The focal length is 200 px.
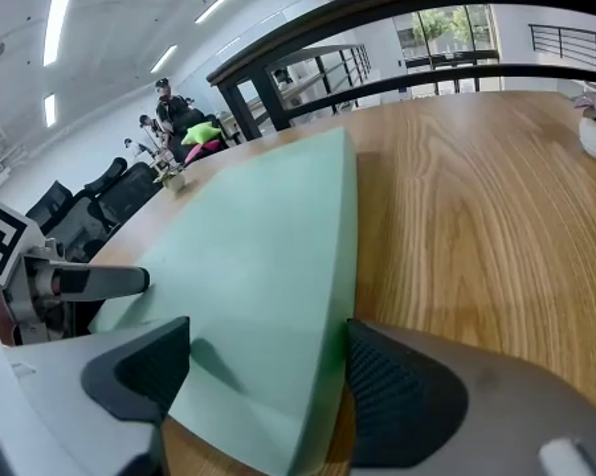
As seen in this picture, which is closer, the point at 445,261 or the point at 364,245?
the point at 445,261

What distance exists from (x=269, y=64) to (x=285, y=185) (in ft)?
1.858

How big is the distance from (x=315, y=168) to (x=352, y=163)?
0.058m

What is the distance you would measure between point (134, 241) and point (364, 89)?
2.361ft

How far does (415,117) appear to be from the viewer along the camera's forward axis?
0.291 meters

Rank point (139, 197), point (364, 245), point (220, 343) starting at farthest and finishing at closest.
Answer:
point (139, 197) > point (364, 245) > point (220, 343)

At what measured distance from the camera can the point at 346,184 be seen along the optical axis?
0.444 feet

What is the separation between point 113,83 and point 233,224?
21.176 ft

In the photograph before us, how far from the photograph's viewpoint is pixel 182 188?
0.510 m

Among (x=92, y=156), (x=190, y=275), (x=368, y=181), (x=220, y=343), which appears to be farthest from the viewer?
(x=92, y=156)

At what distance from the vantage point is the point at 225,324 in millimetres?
94

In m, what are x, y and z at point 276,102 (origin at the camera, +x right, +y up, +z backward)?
(-0.059, 0.427, -0.546)

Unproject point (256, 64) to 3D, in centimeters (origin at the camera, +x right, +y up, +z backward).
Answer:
(-10.9, 51.2, -45.6)

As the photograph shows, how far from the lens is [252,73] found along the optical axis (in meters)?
0.484

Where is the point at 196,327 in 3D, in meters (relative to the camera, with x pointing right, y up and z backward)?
(-0.054, -0.050, -0.097)

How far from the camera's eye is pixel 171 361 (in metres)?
0.064

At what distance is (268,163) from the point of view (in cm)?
19.5

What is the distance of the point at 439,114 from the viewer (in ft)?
0.883

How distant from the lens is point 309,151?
17.4 cm

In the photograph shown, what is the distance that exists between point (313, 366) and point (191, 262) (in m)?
0.104

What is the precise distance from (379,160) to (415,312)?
193mm

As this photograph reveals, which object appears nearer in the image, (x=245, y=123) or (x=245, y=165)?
(x=245, y=165)

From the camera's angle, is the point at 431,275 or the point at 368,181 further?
the point at 368,181
